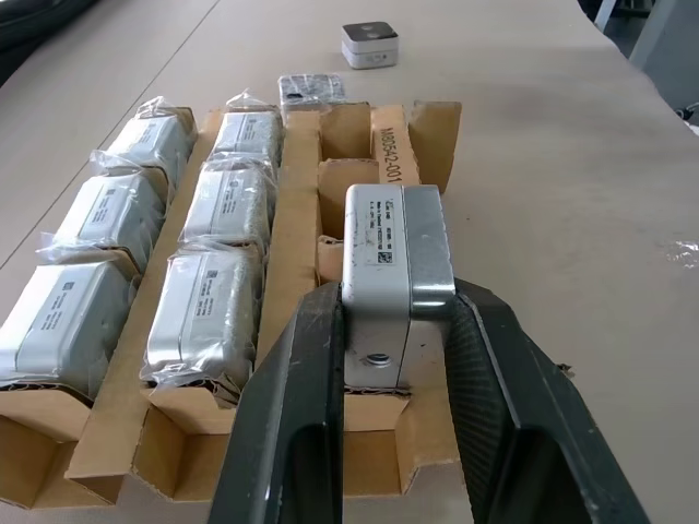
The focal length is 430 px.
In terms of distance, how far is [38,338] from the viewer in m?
0.12

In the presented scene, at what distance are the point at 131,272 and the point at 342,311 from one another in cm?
9.6

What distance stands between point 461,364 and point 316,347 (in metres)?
0.03

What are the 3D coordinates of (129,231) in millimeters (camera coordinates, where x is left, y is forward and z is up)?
(78, 152, 12)

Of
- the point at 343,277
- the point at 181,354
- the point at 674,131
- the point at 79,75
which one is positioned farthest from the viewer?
the point at 79,75

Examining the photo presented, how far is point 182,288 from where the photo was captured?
12.5 centimetres

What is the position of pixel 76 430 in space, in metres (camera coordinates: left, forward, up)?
(0.081, 0.128, -0.050)

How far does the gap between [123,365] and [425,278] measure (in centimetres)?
9.4

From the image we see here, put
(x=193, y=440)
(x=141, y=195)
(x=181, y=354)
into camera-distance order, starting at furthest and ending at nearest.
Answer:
(x=141, y=195) → (x=193, y=440) → (x=181, y=354)

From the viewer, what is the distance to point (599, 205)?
0.23m

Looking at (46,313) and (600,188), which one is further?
(600,188)

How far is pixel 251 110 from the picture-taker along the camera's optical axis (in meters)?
0.20

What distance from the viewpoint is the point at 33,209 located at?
225 millimetres

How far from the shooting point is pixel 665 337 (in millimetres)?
171

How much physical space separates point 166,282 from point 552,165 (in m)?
0.22

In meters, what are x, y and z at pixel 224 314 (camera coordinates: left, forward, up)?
(0.035, 0.120, -0.014)

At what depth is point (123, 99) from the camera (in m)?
0.31

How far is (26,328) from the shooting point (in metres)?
0.12

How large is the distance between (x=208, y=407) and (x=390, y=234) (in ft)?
0.23

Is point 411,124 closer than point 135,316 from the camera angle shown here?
No

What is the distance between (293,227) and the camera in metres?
0.16

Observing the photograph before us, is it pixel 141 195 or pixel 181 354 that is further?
pixel 141 195

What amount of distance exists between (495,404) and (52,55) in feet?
1.46
